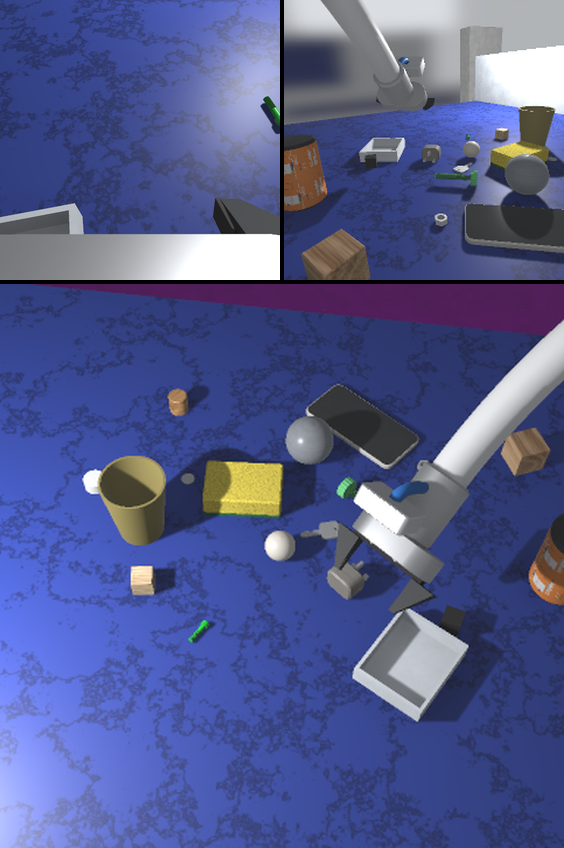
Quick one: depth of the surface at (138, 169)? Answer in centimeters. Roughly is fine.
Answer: 23 centimeters.
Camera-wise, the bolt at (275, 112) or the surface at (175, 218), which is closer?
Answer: The surface at (175, 218).
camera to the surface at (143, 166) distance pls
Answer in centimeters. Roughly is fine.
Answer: 24 centimeters.
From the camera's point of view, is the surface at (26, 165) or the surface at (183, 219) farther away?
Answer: The surface at (26, 165).
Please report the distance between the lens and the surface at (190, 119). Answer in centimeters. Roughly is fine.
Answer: 26 centimeters.
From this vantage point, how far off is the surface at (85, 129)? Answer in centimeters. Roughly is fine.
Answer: 26 centimeters.
